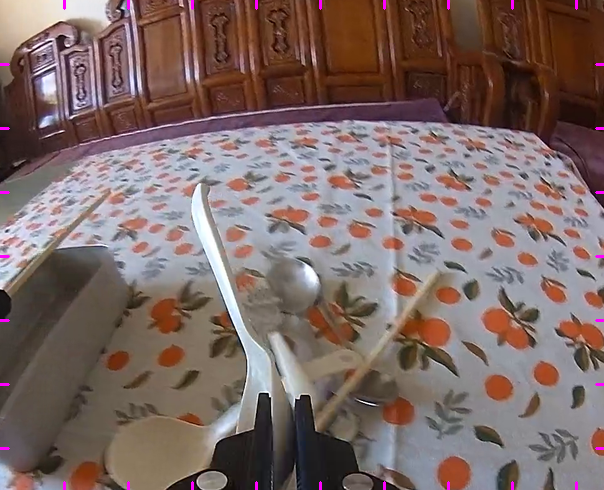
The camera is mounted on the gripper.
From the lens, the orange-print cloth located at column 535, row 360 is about 23 cm away.
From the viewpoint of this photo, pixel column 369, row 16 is 116 cm away.
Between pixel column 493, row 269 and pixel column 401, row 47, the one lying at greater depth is pixel column 401, row 47.
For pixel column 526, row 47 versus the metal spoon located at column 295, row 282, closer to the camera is the metal spoon located at column 295, row 282.
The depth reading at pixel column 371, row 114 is 113 cm.
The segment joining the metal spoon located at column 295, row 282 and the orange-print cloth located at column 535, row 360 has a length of 20 cm.
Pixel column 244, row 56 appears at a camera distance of 130 cm.
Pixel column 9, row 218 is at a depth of 62 cm.
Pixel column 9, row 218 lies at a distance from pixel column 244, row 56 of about 100 cm.
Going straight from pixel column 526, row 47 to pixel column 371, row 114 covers 66 cm.
